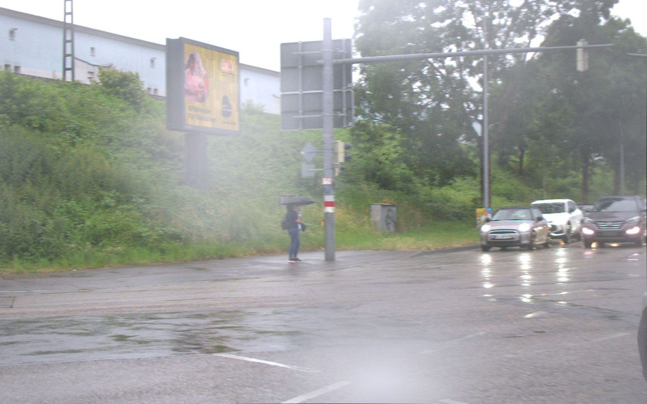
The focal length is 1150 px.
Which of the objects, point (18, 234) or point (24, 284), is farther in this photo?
point (18, 234)

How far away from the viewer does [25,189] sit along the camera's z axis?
29321 millimetres

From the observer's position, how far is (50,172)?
99.7ft

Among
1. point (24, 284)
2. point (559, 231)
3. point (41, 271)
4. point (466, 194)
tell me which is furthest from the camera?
point (466, 194)

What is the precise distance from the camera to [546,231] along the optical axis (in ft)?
121

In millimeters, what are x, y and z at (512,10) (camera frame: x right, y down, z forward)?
(8569, -8367, 51878)

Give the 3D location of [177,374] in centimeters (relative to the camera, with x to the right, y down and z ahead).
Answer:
(-116, 141, 928)

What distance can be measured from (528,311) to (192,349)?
479 centimetres

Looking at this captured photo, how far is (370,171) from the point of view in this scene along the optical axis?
5489 centimetres

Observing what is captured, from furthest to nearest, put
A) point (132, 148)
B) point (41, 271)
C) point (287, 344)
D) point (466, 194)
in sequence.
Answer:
point (466, 194) > point (132, 148) > point (41, 271) > point (287, 344)

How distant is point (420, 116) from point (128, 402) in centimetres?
4046

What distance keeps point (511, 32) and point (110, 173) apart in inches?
990

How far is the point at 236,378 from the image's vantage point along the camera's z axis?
8.99m

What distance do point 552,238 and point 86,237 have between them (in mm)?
16401

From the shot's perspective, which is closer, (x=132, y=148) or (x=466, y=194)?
(x=132, y=148)

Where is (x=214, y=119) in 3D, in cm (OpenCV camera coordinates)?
(-335, -245, 3607)

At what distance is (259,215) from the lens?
111ft

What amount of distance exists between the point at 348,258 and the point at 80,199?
725 cm

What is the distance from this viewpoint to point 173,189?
33.2 meters

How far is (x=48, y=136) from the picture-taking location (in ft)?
106

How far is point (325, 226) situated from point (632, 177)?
157 ft

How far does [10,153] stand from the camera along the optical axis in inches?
1167

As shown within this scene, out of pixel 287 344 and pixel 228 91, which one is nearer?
pixel 287 344
